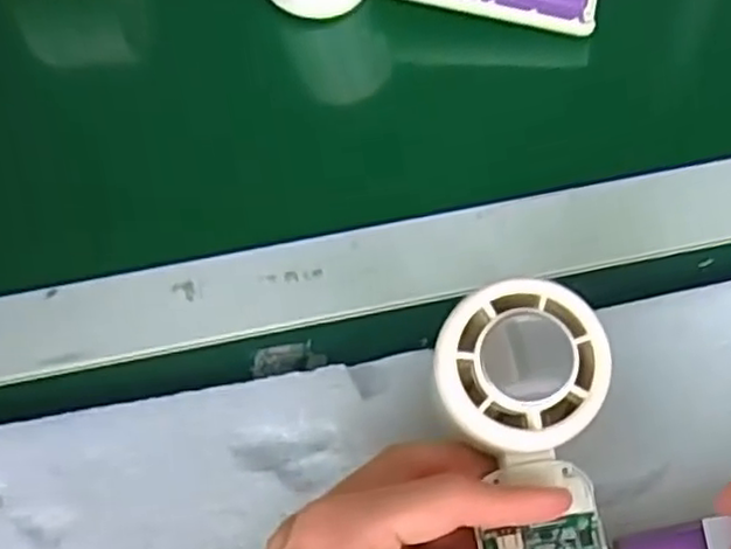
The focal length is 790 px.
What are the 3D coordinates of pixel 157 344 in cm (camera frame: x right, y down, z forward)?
(-8.7, 3.1, 34.7)

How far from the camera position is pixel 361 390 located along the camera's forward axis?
310 millimetres

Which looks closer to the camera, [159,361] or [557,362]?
[557,362]

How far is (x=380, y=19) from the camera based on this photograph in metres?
0.428

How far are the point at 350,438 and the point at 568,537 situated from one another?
3.63 inches

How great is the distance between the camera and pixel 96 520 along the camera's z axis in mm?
296

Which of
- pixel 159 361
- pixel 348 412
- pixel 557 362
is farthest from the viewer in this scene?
pixel 159 361

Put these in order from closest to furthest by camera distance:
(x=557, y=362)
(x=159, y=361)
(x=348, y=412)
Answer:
1. (x=557, y=362)
2. (x=348, y=412)
3. (x=159, y=361)

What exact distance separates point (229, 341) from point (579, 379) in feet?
0.514

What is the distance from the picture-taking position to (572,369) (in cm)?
24.5

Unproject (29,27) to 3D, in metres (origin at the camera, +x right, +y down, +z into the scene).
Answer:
(-0.173, -0.125, 0.468)

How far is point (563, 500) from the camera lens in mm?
240

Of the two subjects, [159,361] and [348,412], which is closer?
[348,412]

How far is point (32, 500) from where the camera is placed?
0.303 metres

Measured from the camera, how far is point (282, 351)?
334 millimetres

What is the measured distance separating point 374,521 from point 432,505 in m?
0.019

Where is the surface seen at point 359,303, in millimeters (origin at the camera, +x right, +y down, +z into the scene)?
(-2, 14, 343)

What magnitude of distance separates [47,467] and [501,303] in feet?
0.604

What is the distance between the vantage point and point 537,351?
24.8 cm

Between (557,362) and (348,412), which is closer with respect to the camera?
(557,362)

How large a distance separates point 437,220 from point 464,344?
0.111 m

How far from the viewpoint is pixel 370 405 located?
0.307 meters

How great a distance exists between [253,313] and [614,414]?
0.155 m
